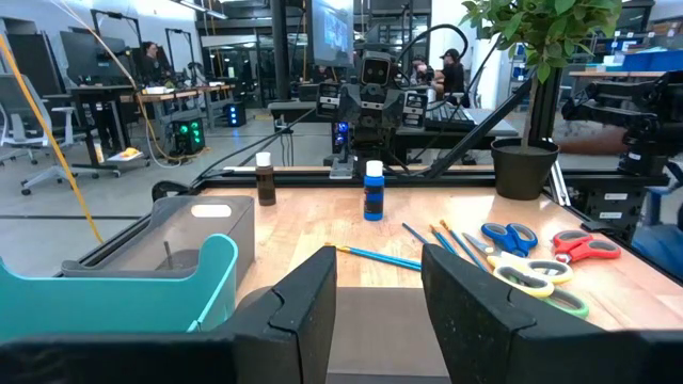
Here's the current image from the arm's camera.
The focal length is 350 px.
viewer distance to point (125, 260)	40.0 cm
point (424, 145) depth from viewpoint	103.6 cm
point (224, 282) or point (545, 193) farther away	point (545, 193)
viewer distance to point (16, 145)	337.3 cm
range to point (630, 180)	72.3 cm
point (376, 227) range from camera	56.5 cm
